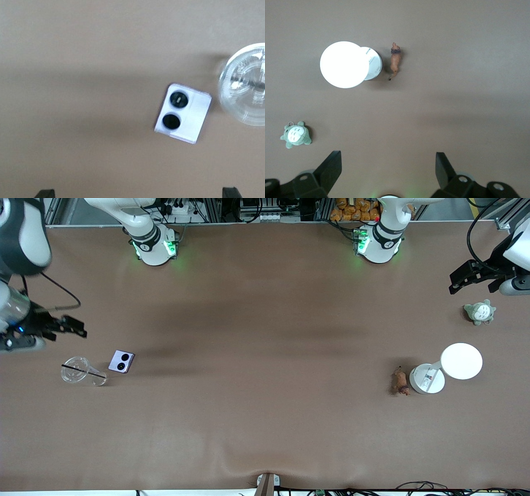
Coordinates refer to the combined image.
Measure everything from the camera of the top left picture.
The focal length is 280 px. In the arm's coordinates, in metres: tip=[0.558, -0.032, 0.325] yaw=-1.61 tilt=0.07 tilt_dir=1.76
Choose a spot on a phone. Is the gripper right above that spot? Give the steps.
Phone: pixel (183, 114)
Where the gripper would land: (163, 100)
Offset right in the picture ≈ 0.035 m
Offset up in the picture ≈ -0.023 m
Picture right, in the arm's axes = (cos(yaw), sin(yaw)) = (cos(-1.61), sin(-1.61)) = (-0.039, -0.999)
Picture up, in the arm's axes = (-sin(yaw), cos(yaw)) = (0.999, -0.039)
Move = offset right × picture right + offset up × picture up = 0.035 × (-0.039, -0.999) + (-0.023) × (0.999, -0.039) = (-0.024, -0.034) m
Target = tip + move = (0.558, -0.032) + (-0.024, -0.034) = (0.534, -0.066) m
Length of the move = √((-0.024)² + (-0.034)²) = 0.042 m
Lined up (within 0.02 m)? 0.042 ≥ 0.02, so no
